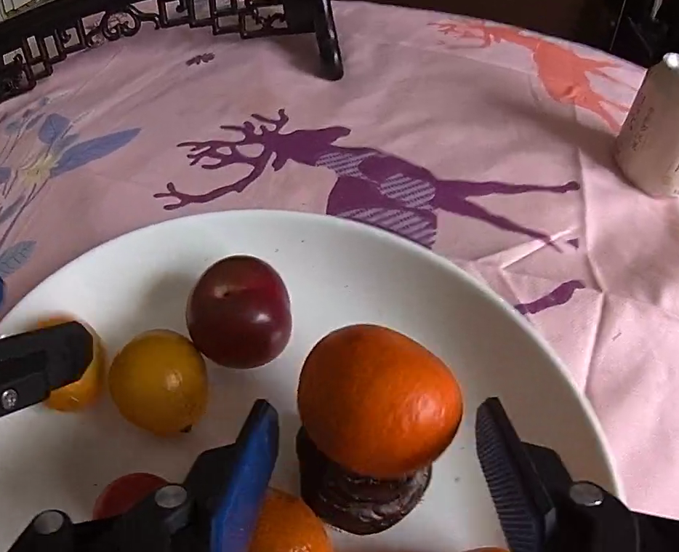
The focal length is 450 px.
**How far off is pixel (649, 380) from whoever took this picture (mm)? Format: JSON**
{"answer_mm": 163}

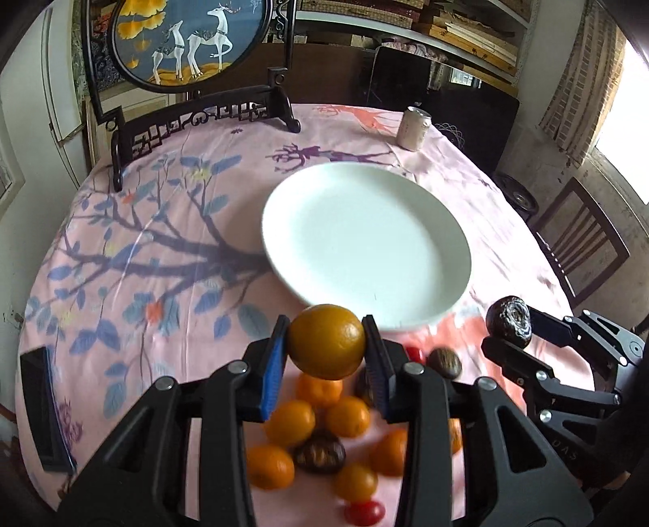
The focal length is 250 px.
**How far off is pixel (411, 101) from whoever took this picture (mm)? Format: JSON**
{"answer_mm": 1005}

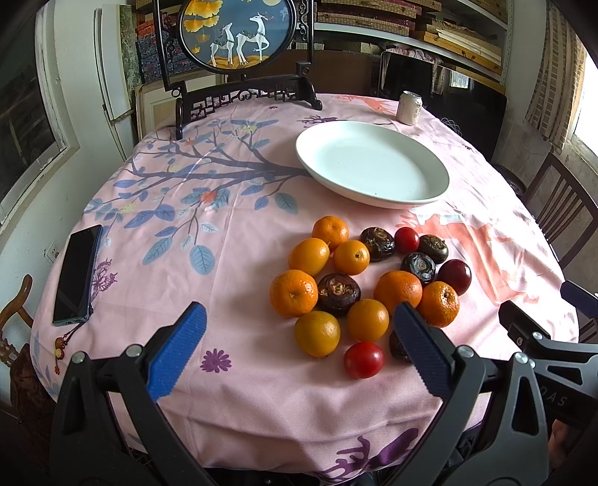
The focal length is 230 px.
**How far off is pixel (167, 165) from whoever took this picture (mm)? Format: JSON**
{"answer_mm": 377}

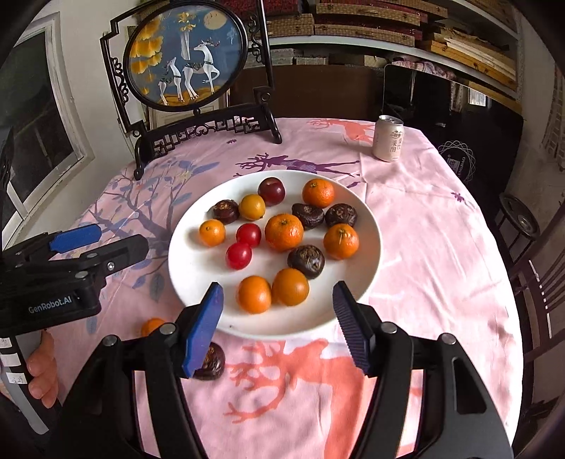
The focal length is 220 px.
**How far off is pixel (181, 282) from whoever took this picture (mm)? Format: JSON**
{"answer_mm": 216}

